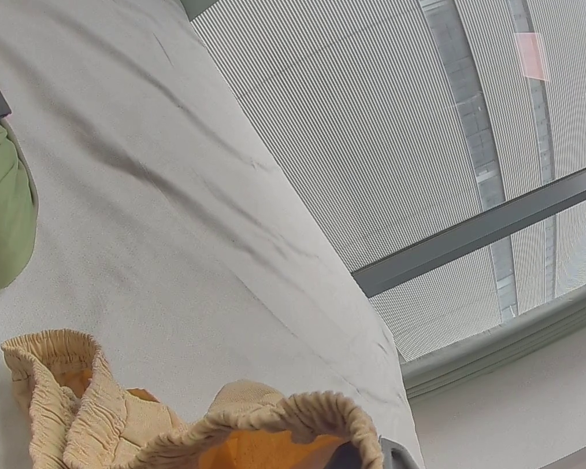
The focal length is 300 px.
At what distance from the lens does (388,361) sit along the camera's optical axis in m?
1.20

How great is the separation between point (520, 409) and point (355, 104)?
206.7 centimetres

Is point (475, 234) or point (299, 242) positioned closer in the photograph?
point (299, 242)

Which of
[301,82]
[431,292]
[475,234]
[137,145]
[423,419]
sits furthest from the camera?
[423,419]

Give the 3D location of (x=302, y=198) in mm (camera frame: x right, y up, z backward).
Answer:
(39, 156, -1324)

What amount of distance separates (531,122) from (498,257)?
28.06 inches

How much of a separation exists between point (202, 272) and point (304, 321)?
306mm

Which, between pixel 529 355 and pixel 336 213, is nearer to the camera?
pixel 336 213

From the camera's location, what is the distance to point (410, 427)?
3.285ft

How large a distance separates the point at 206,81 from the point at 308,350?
729mm

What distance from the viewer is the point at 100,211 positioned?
0.32m

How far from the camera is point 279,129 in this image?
1.18 meters

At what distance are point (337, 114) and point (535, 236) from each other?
121.1cm

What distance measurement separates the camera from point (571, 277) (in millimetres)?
1407

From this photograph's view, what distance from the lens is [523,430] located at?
126.2cm

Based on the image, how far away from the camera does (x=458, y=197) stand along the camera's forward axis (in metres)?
1.31

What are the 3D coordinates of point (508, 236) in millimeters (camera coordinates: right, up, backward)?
(1091, 28, -1284)

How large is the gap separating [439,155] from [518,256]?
29.85 inches

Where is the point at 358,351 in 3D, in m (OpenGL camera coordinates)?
(0.204, -0.376, -0.902)

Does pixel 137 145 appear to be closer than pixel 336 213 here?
Yes

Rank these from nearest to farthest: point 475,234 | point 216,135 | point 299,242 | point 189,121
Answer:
point 189,121 < point 216,135 < point 299,242 < point 475,234

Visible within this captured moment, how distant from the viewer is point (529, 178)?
48.29 inches

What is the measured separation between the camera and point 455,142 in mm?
1177
